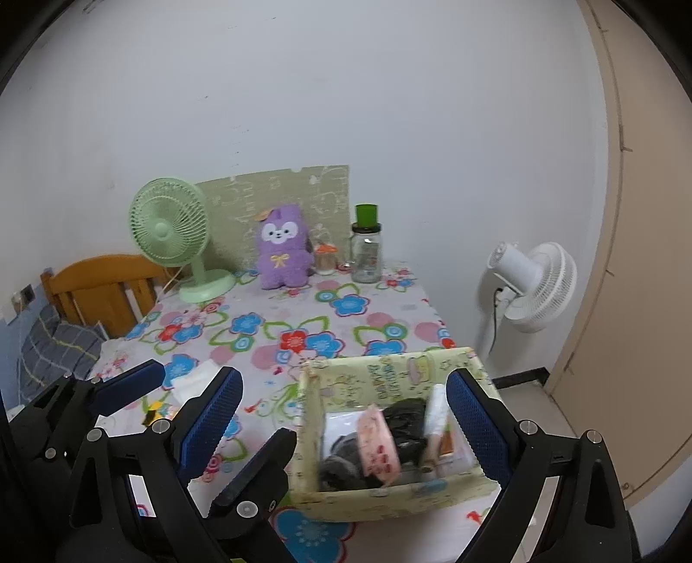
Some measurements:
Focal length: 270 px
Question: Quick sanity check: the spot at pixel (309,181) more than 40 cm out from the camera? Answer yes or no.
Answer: Yes.

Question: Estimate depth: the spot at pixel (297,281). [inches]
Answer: 25.4 in, roughly.

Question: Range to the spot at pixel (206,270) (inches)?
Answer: 29.9 in.

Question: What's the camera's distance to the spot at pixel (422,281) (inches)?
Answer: Looks like 32.0 in.

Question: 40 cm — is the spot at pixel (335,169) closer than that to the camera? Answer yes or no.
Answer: No.

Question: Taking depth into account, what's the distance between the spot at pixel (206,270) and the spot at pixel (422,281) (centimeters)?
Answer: Approximately 68.3 cm.

